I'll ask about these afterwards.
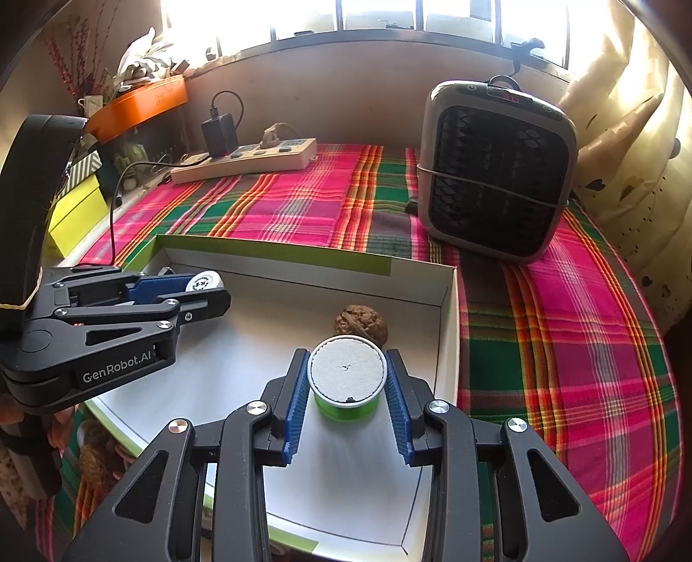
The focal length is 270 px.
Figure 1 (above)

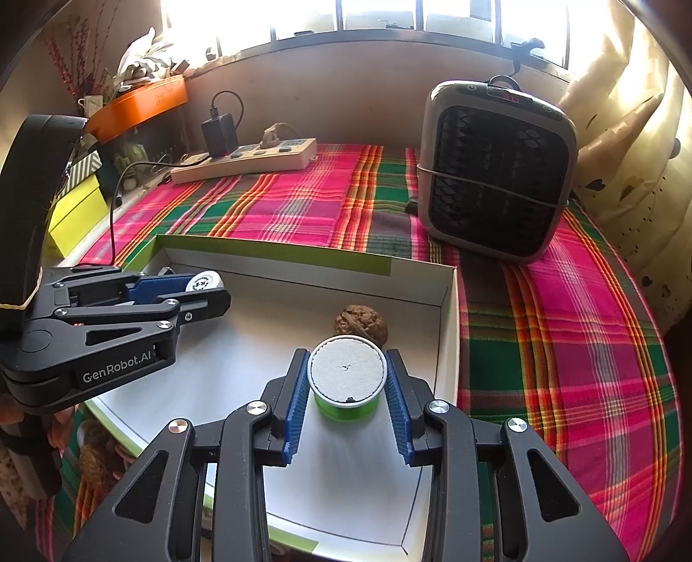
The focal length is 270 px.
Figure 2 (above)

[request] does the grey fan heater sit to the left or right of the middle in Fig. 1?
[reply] Right
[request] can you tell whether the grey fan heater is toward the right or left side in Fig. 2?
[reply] Right
